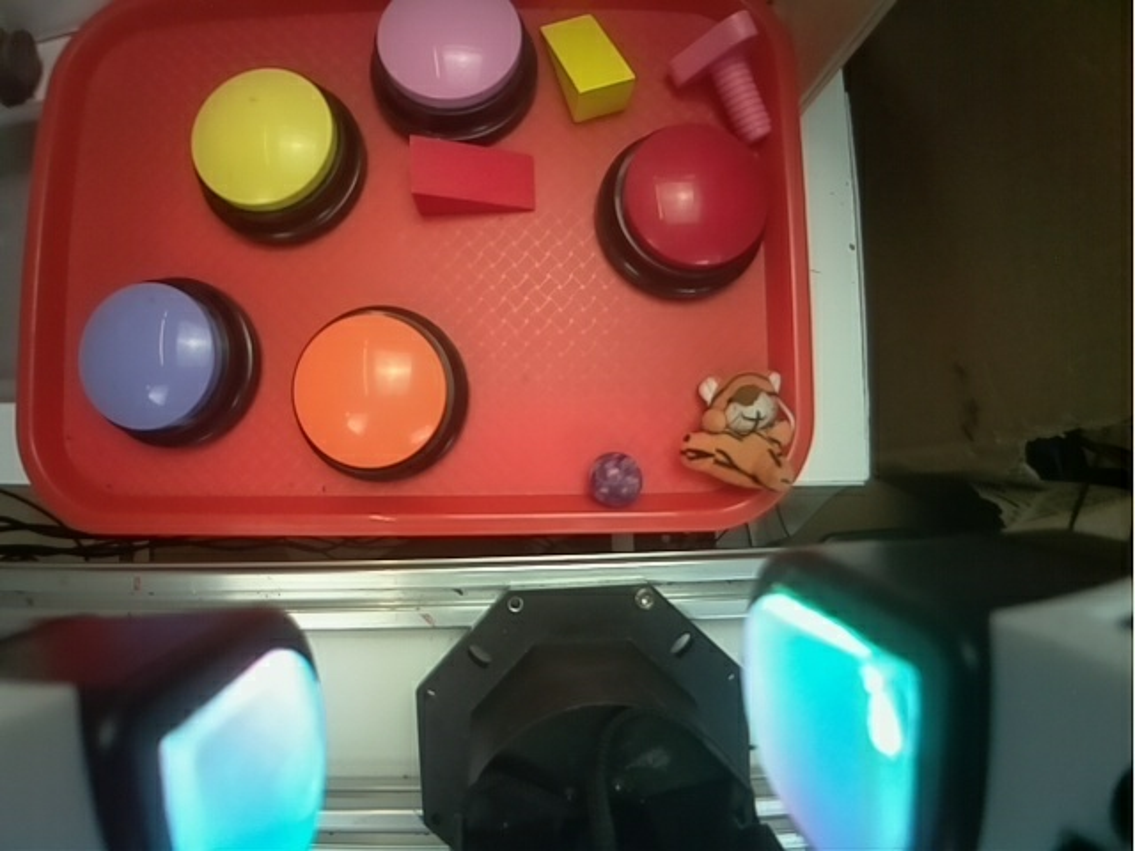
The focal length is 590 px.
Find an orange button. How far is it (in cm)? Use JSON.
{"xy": [371, 390], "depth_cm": 27.3}
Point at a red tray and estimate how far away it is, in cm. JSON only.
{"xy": [534, 282], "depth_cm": 30.8}
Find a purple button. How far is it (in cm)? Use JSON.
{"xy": [153, 357], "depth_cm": 26.9}
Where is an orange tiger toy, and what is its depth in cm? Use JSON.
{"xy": [740, 431], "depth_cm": 28.4}
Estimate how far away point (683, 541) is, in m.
0.299
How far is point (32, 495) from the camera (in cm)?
29.3
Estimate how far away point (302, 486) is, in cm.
30.0
